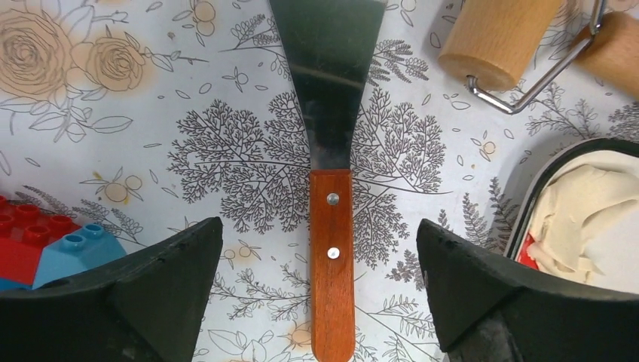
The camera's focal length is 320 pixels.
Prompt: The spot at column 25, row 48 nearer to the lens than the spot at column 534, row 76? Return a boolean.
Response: true

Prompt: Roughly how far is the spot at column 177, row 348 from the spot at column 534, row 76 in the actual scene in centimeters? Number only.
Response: 22.2

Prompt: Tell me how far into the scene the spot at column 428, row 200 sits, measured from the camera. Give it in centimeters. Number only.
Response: 19.5

